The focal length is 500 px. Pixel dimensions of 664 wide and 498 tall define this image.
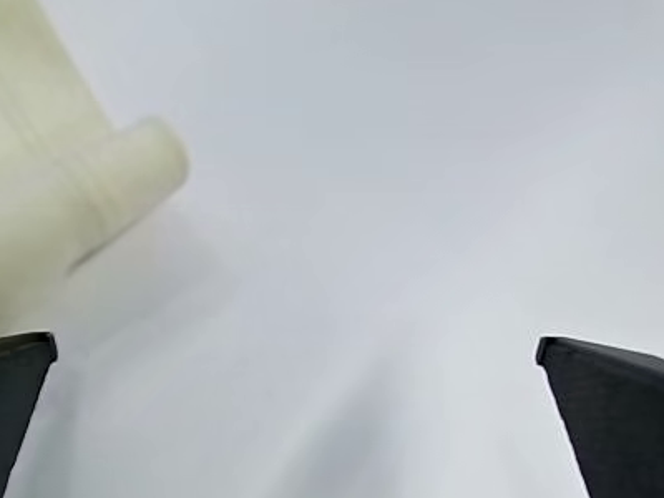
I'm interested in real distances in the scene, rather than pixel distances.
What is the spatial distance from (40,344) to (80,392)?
0.020m

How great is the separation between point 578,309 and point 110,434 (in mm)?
139

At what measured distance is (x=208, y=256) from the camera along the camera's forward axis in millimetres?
125

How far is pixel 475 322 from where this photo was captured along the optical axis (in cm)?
14.4

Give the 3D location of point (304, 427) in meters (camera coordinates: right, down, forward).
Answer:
(-0.006, 0.042, 0.115)

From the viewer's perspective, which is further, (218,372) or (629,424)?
(218,372)

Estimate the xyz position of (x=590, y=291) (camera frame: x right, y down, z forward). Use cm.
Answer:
(8.2, 1.4, 16.6)

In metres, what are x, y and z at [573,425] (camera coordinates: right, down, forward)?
(0.042, 0.031, 0.088)

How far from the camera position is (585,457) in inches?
3.30

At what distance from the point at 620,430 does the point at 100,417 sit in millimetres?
96

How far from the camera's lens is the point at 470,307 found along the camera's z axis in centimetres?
14.6

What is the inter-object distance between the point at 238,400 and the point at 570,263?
0.116 metres

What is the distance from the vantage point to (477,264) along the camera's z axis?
0.507ft

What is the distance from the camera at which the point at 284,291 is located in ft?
0.425

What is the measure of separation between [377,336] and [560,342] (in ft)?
0.157

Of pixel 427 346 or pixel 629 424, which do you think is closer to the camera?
pixel 629 424

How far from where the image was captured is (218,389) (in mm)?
112

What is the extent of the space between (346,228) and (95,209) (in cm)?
6.6

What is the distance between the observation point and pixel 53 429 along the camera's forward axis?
96 millimetres

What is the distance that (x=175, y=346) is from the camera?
0.370 feet
